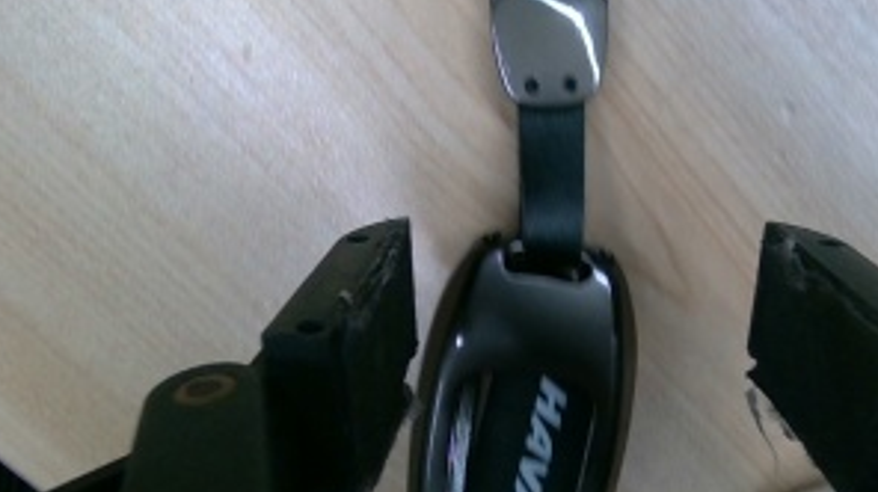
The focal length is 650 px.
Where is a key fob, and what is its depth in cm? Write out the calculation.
Position in the image: (526, 371)
Endpoints: (422, 413), (625, 439)
Size in pixels = sqrt((625 - 422)**2 + (439 - 413)**2) = 205 px
Real size ~ 3.8 cm
Depth = focal length * real size / size in pixels = 650 * 3.8 / 205 = 12.0 cm
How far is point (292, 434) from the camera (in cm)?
7.1
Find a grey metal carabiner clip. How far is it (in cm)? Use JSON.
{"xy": [550, 16], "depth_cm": 11.1}
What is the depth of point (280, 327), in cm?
6.9
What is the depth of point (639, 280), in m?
0.132
